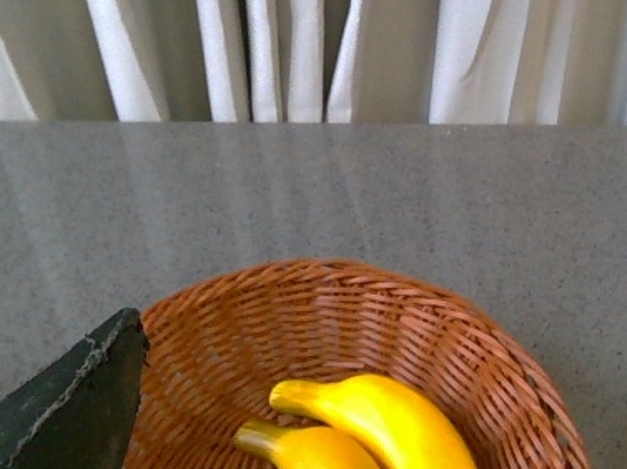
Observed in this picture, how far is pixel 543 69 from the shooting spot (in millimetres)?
576

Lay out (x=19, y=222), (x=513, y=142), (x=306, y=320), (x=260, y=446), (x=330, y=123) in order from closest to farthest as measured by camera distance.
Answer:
1. (x=260, y=446)
2. (x=306, y=320)
3. (x=19, y=222)
4. (x=513, y=142)
5. (x=330, y=123)

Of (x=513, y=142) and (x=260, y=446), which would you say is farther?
(x=513, y=142)

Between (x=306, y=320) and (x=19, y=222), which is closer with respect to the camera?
(x=306, y=320)

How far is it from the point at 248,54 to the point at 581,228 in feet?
1.116

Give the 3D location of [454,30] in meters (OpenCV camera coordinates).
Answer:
(0.120, -0.174, 0.546)

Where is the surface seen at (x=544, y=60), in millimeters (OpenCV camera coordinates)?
(207, -156, 570)

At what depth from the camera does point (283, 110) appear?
2.111ft

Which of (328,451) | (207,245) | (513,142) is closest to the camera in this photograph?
(328,451)

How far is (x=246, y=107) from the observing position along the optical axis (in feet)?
2.134

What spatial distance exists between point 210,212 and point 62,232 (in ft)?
0.368

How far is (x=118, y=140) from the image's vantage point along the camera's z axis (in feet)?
2.090

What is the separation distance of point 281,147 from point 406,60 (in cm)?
14.1

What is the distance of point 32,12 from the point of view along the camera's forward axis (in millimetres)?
638

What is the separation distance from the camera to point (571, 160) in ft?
1.854

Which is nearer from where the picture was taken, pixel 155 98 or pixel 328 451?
pixel 328 451

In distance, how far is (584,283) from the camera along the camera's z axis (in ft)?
1.438

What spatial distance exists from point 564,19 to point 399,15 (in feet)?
0.466

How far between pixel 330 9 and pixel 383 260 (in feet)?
0.799

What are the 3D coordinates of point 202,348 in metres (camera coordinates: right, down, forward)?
(-0.058, 0.060, 0.361)

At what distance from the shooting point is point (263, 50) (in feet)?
1.948

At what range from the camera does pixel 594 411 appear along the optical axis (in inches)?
14.09

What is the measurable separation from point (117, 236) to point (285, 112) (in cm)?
21.4
